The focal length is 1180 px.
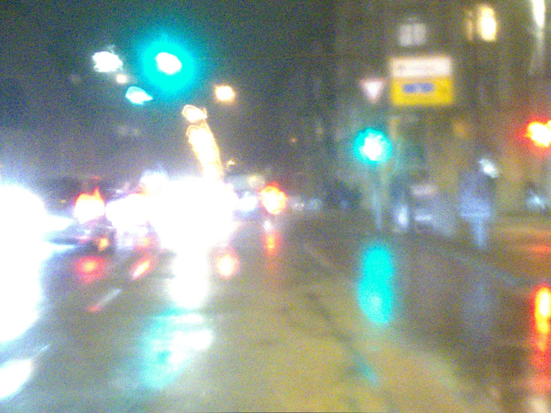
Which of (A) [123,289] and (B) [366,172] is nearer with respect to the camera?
(A) [123,289]

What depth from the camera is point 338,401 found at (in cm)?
812

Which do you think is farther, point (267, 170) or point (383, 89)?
point (267, 170)

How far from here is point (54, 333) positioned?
1209 cm

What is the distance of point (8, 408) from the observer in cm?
806

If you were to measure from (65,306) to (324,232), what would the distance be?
1527 centimetres

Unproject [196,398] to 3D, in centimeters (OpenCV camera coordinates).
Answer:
(-55, 132, 818)

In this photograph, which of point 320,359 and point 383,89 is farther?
point 383,89

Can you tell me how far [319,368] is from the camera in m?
9.67

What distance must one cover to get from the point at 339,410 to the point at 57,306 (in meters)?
7.58

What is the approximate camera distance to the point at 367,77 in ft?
117

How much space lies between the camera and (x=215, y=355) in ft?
34.9

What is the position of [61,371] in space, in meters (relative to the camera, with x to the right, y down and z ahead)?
(-1.73, 1.33, 9.53)

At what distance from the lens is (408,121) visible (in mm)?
29351

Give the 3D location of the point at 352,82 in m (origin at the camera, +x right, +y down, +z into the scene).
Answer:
(2.34, -3.75, 35.75)

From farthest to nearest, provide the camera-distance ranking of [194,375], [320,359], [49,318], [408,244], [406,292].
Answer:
[406,292], [408,244], [49,318], [320,359], [194,375]

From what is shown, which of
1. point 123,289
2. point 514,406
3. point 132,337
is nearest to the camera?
point 514,406

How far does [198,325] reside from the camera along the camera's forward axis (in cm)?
1270

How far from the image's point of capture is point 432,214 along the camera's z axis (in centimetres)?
2943

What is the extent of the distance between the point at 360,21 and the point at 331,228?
8.55 m

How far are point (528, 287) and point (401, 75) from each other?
13474 mm

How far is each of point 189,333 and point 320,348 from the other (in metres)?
1.93

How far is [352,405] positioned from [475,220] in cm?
1587
